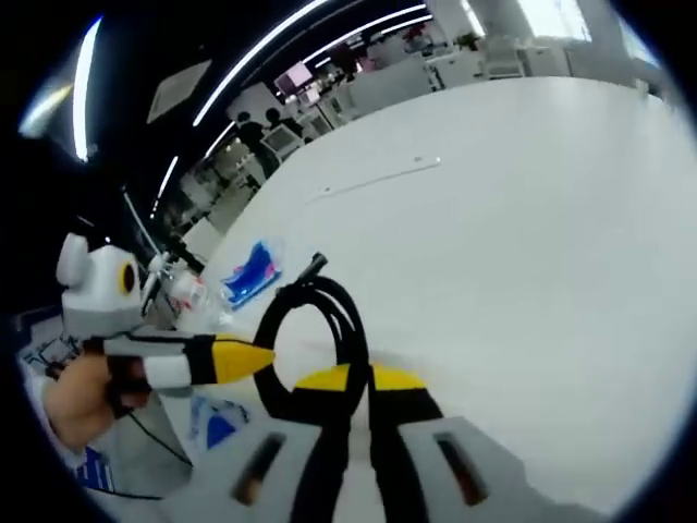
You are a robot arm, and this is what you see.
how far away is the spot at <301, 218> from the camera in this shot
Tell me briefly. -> Maybe 449 millimetres.
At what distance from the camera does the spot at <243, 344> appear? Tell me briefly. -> 140 millimetres from the camera.
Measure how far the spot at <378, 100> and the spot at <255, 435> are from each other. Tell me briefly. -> Close to 1368 millimetres.
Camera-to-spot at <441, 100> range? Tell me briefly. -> 545 millimetres.
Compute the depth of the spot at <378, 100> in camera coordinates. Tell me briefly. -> About 1018 millimetres from the camera.
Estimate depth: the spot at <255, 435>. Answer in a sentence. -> I'd estimate 48 millimetres.
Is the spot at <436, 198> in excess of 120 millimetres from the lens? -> Yes
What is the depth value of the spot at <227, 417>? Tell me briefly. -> 211 millimetres.
